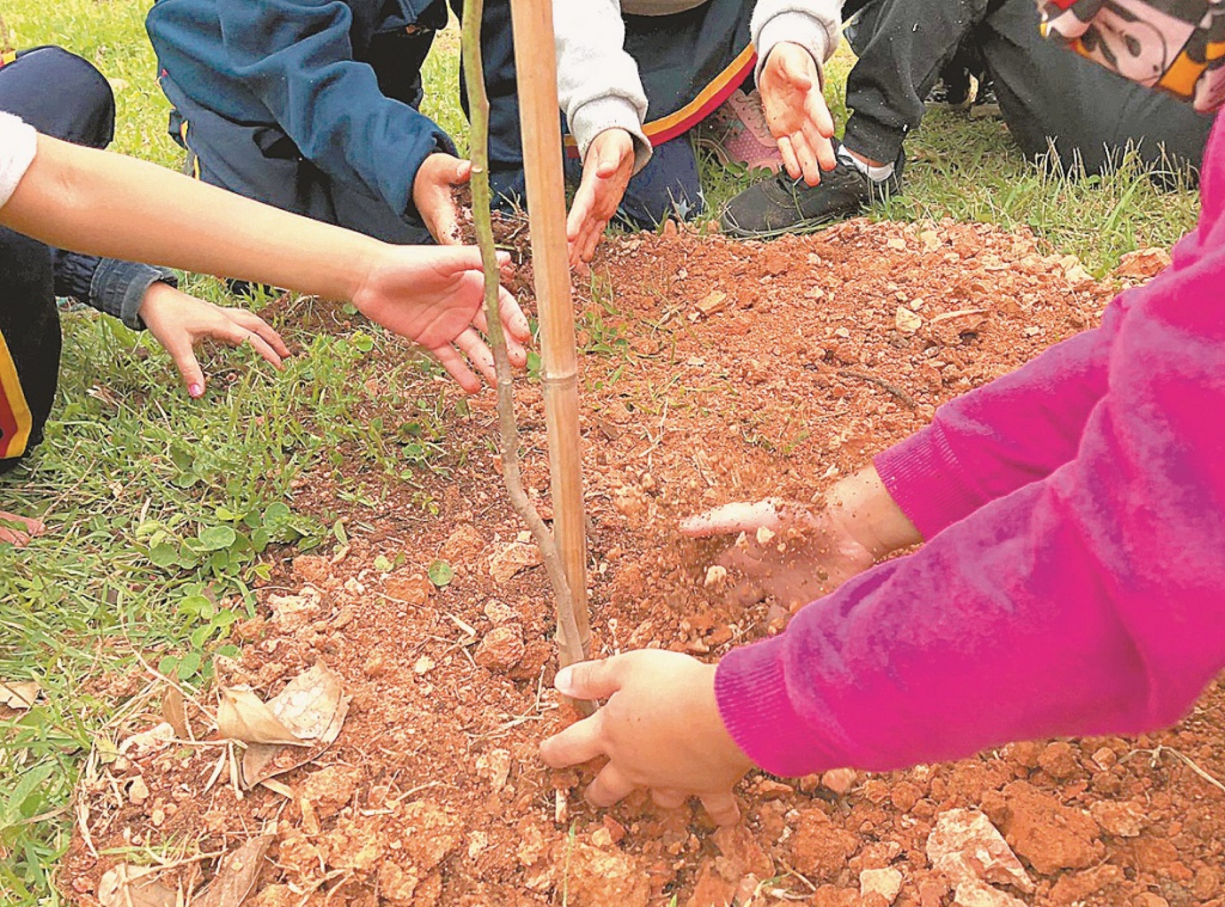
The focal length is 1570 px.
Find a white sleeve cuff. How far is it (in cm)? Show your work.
Pixel: (609, 120)
Edges: (575, 112), (649, 142)
Apparent size = √((649 - 575)² + (142 - 112)²) = 80 px
Physical size ≈ 7.0 cm
Depth = focal length · physical size / apparent size = 1570 · 7.0 / 80 = 137.4 cm
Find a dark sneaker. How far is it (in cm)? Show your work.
Pixel: (805, 200)
Edges: (720, 222), (900, 177)
Apparent size = √((900 - 720)² + (222 - 177)²) = 186 px
Physical size ≈ 17.3 cm
Depth = focal length · physical size / apparent size = 1570 · 17.3 / 186 = 146.0 cm
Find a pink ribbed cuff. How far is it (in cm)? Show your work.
Pixel: (767, 711)
Edges: (732, 650), (804, 774)
Apparent size = √((804 - 732)² + (774 - 650)²) = 143 px
Physical size ≈ 7.3 cm
Depth = focal length · physical size / apparent size = 1570 · 7.3 / 143 = 80.1 cm
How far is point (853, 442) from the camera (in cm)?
113.4
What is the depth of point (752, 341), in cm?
126.6
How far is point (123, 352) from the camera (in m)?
1.287
